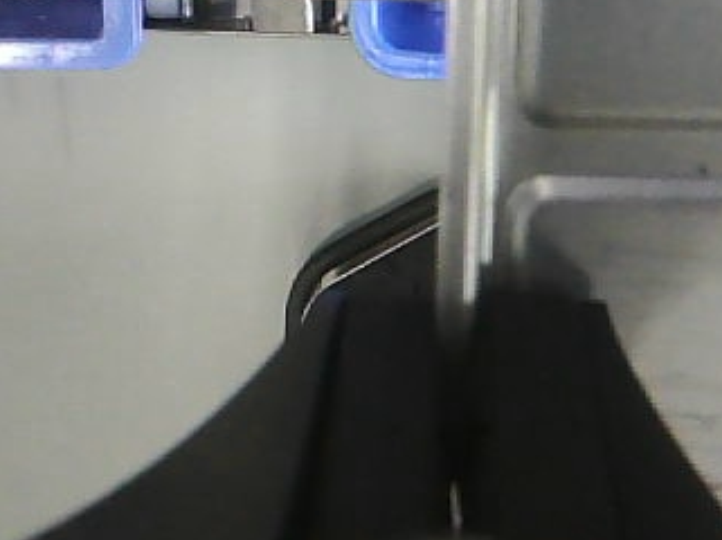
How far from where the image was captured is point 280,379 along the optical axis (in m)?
0.101

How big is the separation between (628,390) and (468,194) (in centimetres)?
3.2

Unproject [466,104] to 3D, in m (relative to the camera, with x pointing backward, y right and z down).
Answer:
(-0.119, 0.011, -0.018)

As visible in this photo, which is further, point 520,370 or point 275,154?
point 275,154

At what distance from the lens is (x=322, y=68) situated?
3.038 feet

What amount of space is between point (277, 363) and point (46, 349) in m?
0.936

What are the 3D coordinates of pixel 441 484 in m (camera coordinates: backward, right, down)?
(-0.089, 0.006, 0.017)

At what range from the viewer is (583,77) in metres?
0.121

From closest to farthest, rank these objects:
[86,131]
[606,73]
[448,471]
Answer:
[448,471] → [606,73] → [86,131]

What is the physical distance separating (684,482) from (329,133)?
0.869 metres

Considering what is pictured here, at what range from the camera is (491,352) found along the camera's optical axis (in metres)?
0.103

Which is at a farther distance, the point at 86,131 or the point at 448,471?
the point at 86,131

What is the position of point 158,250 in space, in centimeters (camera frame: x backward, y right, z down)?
(-97.5, -17.4, -1.8)

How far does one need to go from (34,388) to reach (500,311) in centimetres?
95.3

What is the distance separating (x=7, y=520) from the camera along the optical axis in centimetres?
104.6

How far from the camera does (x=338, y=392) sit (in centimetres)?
10.0

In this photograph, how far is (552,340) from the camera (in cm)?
10.5

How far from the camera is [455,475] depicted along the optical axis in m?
0.092

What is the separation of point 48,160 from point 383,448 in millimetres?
910

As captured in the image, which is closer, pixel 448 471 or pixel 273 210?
pixel 448 471

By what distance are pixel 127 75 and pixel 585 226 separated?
2.765 feet

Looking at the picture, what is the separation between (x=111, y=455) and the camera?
3.375 feet

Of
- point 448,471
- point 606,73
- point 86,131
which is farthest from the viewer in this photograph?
point 86,131
